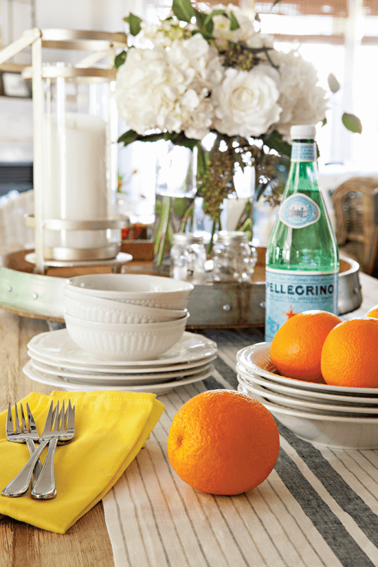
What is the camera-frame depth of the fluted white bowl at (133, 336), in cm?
68.8
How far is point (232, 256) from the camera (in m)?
1.084
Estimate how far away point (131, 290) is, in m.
0.757
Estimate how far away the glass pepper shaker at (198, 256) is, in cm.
107.9
